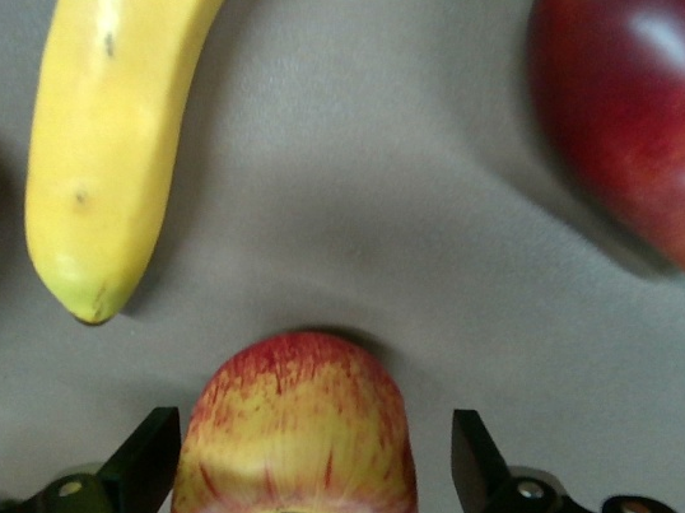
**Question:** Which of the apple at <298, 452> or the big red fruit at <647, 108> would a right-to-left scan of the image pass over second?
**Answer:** The apple

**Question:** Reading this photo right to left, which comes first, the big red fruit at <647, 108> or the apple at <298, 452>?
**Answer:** The big red fruit

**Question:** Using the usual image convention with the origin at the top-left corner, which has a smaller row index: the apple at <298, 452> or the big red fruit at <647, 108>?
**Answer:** The big red fruit

